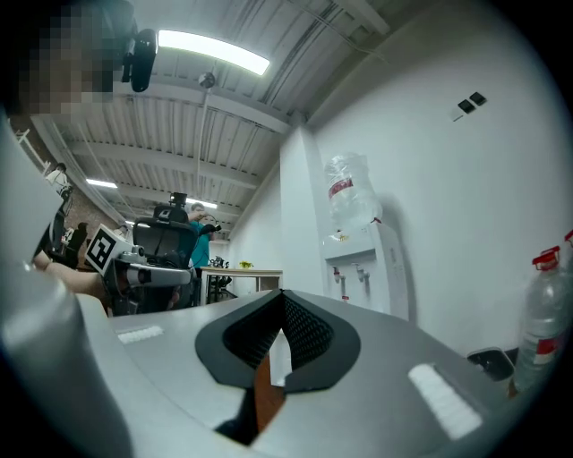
Input: Which is closer: the point at (243, 165), the point at (293, 156)?
Output: the point at (293, 156)
Input: Distance, the point at (243, 165) to the point at (312, 151)?
Output: 2.00 m
Input: Estimate depth: the point at (256, 278).
Output: 2.30 m
Input: The point at (202, 186) is how far from the point at (215, 207)?
Output: 0.76 m
